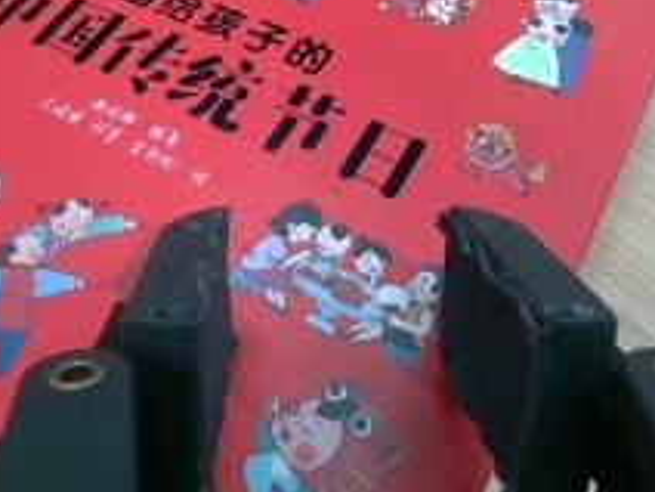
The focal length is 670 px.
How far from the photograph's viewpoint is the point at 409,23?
0.15 meters

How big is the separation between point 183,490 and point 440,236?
6.8 cm

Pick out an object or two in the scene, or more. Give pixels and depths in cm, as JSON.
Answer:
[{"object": "red cover", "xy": [171, 54], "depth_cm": 14.4}]

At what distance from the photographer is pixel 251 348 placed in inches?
4.43

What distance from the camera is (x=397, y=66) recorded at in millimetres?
142

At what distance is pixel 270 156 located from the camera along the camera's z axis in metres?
0.13

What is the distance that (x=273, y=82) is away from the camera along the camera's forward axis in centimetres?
14.0

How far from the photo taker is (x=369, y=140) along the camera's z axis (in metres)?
0.13

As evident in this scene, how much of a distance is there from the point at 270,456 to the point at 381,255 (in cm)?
3.9

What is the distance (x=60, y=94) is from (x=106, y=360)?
9.2 centimetres

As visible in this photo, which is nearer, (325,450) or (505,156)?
(325,450)

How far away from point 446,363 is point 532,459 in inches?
1.41

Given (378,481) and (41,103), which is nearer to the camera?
(378,481)

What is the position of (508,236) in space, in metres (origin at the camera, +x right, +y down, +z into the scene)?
(0.022, -0.001, 0.084)

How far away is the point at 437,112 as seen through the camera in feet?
0.45

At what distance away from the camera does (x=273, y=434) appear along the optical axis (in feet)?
0.35

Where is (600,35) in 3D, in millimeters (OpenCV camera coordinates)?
(58, -45, 146)

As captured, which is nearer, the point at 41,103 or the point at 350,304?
the point at 350,304
